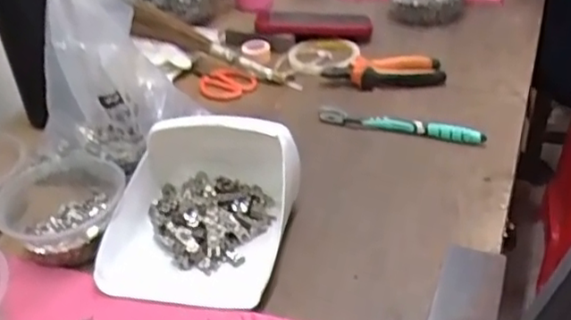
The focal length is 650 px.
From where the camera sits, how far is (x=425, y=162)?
0.678m

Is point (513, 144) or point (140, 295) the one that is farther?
point (513, 144)

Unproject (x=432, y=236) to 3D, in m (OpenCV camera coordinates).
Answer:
(0.130, 0.068, 0.579)

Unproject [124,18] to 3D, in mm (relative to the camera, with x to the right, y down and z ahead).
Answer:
(-154, -136, 625)

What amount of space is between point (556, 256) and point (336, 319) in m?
1.050

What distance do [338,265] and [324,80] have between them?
326 millimetres

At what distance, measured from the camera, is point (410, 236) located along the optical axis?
1.914ft

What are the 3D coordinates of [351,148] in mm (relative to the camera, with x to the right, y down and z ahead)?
(72, -12, 709)

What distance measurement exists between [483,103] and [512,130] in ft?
0.216

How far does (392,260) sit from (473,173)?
6.15 inches

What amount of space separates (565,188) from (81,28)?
127.8cm

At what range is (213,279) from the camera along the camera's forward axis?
1.778ft

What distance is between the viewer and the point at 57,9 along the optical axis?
64.8 centimetres

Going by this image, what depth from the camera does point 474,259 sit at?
1.773ft

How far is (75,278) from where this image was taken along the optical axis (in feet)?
1.801

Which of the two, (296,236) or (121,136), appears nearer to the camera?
(296,236)

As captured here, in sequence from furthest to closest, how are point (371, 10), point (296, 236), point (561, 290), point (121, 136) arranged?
point (371, 10)
point (561, 290)
point (121, 136)
point (296, 236)

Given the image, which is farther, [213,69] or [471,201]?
[213,69]

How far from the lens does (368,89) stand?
814 millimetres

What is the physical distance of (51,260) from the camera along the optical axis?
22.21 inches

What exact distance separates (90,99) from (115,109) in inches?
1.12

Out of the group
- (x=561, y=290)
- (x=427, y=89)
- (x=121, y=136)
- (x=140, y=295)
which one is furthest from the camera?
(x=561, y=290)

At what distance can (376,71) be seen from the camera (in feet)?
2.681
